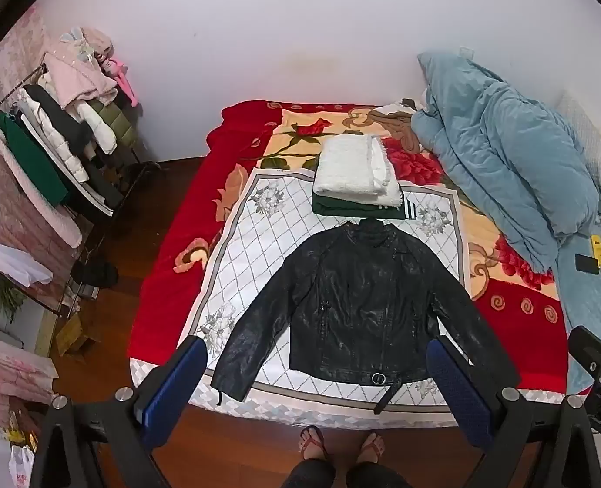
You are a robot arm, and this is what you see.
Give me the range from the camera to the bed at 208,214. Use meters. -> 0.991
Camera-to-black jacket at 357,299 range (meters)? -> 0.707
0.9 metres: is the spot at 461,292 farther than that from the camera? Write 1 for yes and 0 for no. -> 0
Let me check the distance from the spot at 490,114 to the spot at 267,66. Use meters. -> 1.067
